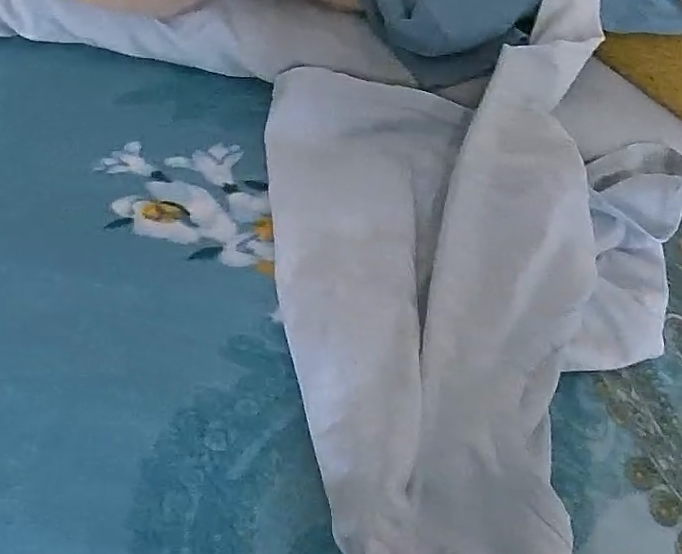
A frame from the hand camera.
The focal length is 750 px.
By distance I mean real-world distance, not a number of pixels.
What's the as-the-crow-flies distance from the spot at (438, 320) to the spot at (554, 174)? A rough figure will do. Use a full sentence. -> Taking depth into account, the spot at (438, 320) and the spot at (554, 174) are 13cm apart.
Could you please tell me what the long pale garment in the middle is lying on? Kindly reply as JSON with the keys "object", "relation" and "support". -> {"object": "long pale garment", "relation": "on", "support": "teal floral fabric"}
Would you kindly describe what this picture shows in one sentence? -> The picture shows a rumpled pale grey or light blue garment lying across a teal fabric with white and yellow flowers, with more cloth in blue, pale and mustard colours along the top.
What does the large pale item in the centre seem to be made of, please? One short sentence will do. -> It seems to be made of soft woven fabric.
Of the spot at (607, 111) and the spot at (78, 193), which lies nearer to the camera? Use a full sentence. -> Between the spot at (607, 111) and the spot at (78, 193), the one that comes first in depth is the spot at (78, 193).
